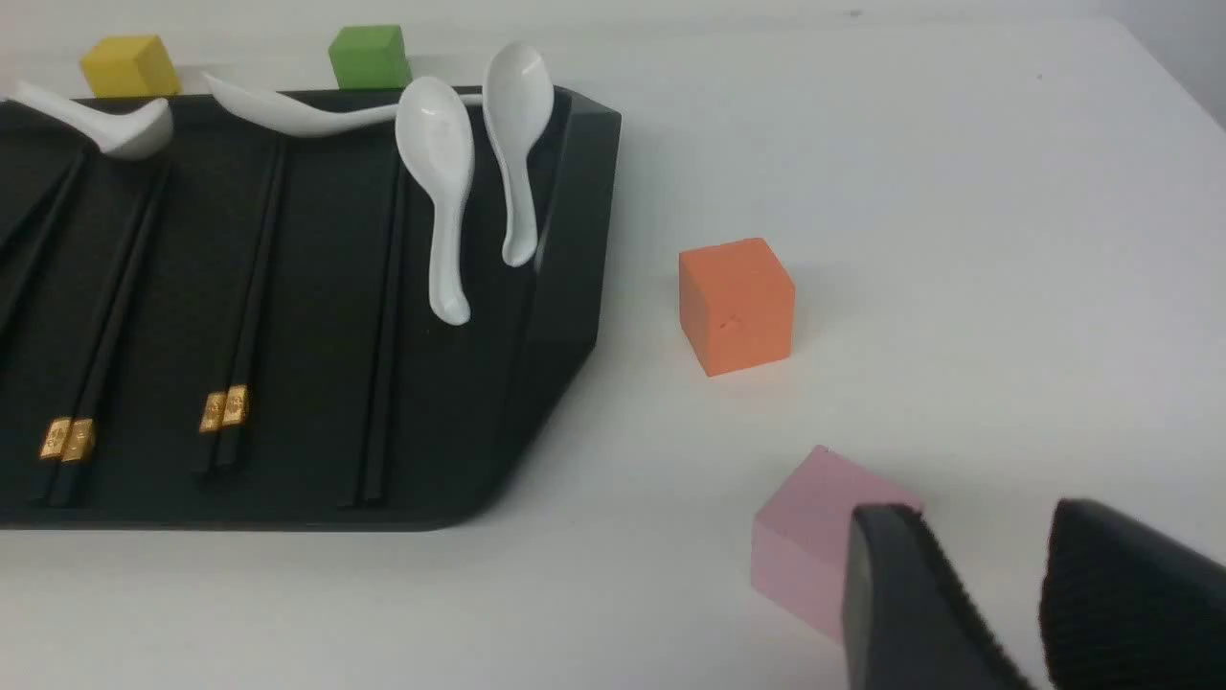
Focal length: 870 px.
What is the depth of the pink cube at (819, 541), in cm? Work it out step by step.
Real span ≈ 4.8 cm
Edge pixels: (780, 606), (865, 468)
Span in pixels = √((865 - 780)² + (606 - 468)²) = 162 px
Depth = focal length × real span / span in pixels = 870 × 4.8 / 162 = 25.8 cm
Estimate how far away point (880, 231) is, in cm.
39.3
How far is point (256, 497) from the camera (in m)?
0.30
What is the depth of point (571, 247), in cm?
34.5
